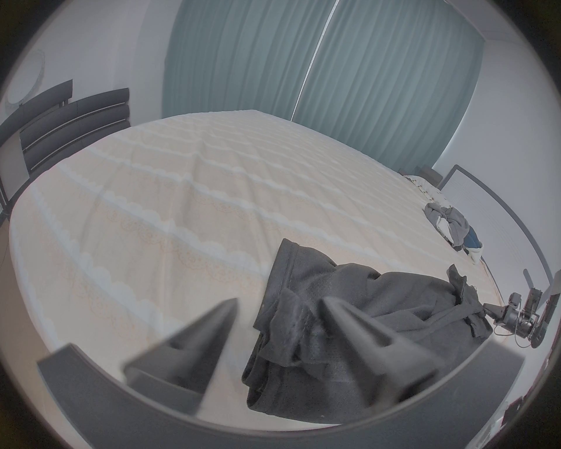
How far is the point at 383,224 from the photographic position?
0.929 ft

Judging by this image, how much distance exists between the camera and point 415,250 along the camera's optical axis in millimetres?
258

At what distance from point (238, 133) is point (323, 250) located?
0.437 meters

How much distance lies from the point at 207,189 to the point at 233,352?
0.184 meters

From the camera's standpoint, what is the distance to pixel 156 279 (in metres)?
0.096

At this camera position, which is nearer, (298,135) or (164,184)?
(164,184)

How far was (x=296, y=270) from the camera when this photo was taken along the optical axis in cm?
13.0

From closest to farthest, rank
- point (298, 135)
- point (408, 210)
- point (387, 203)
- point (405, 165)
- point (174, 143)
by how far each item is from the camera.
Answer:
point (174, 143), point (387, 203), point (408, 210), point (298, 135), point (405, 165)

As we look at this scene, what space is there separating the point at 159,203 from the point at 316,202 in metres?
0.229

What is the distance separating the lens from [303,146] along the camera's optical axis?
50.2 cm

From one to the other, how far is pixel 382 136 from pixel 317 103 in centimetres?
73.9

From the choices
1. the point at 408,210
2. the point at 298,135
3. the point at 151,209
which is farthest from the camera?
the point at 298,135

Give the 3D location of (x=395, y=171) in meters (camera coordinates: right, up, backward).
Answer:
(1.336, 0.619, -1.432)

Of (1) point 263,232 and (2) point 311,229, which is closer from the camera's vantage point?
(1) point 263,232

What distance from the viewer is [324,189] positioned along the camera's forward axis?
0.302 metres

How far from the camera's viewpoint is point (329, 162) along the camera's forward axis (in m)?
0.455

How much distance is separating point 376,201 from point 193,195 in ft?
1.352

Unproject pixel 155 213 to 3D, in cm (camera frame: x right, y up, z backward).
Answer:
(-13.3, 1.3, -13.6)

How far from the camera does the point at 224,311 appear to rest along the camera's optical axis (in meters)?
0.087

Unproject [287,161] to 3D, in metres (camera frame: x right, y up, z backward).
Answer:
(0.019, 0.151, -0.346)

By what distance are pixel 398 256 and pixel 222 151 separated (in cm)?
39.4

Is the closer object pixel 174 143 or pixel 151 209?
pixel 151 209

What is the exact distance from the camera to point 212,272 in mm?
119
